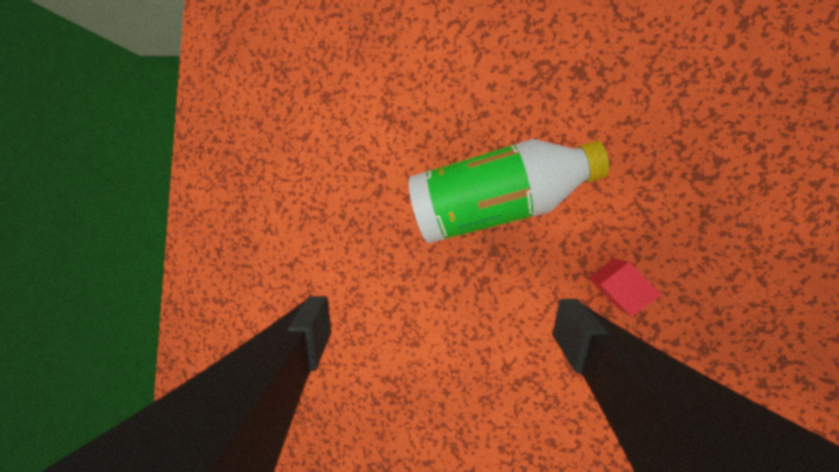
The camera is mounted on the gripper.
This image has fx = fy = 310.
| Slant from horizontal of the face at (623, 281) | 0 degrees |
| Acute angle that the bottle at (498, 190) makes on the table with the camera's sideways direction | 15 degrees |
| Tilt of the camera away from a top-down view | 12 degrees |
